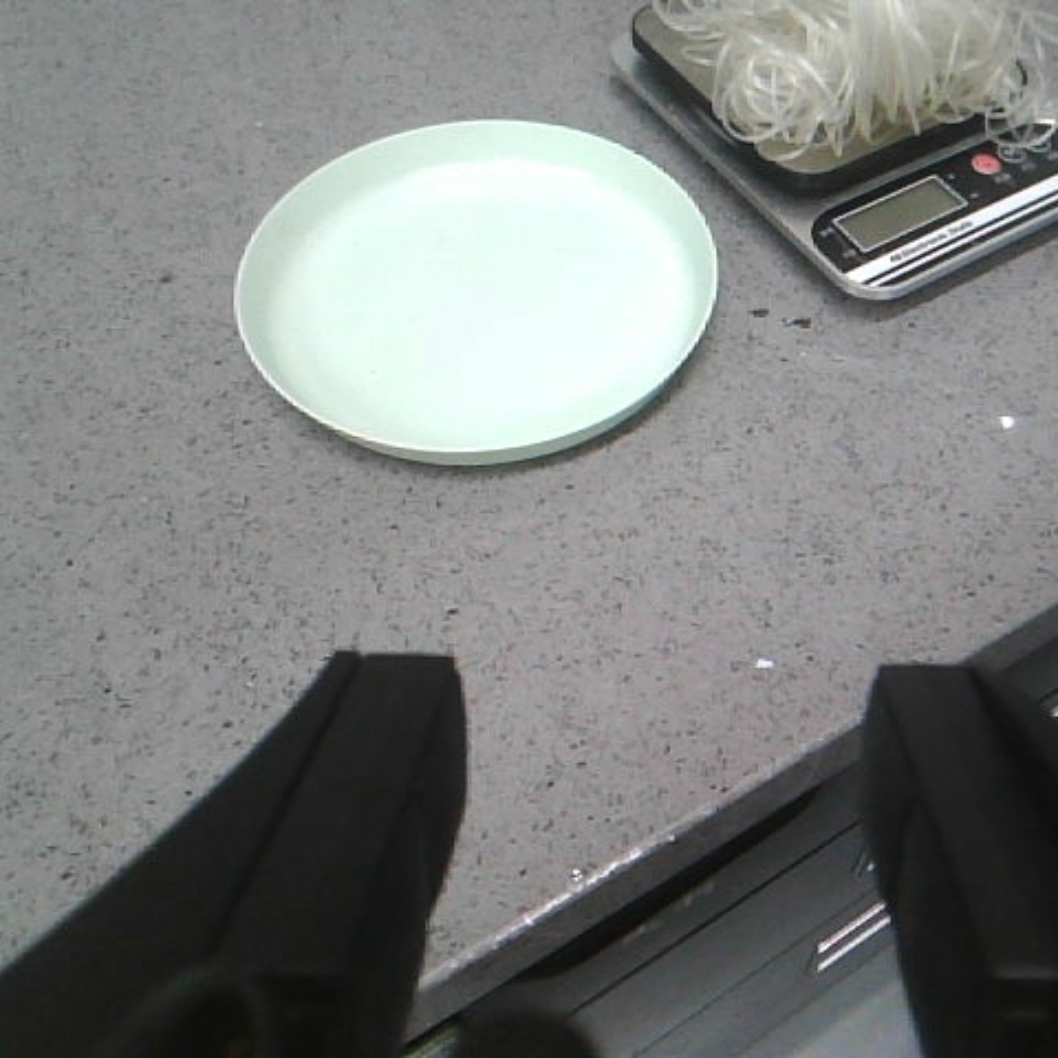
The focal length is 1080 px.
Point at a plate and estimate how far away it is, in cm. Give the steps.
Position in the image: (477, 292)
Endpoints: (236, 293), (715, 293)
Apparent size = 715 - 236 = 479 px
True size ≈ 17.9 cm
Distance from the camera = focal length × true size / apparent size = 1080 × 17.9 / 479 = 40.4 cm
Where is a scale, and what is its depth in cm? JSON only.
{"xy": [893, 214], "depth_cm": 43.8}
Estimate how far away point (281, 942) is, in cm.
7.4
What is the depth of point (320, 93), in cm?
51.7
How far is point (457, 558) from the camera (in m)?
0.362
